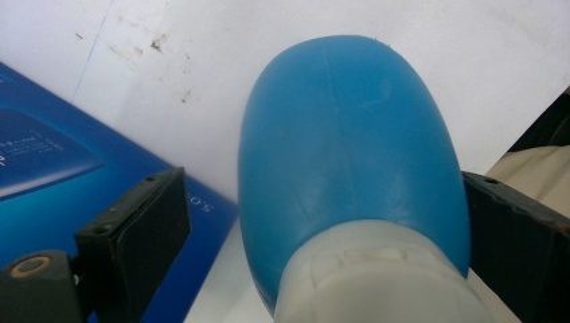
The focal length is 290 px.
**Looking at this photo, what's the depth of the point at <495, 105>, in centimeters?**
20.1

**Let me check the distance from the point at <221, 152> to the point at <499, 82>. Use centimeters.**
20.2

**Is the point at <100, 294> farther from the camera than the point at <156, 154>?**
nope

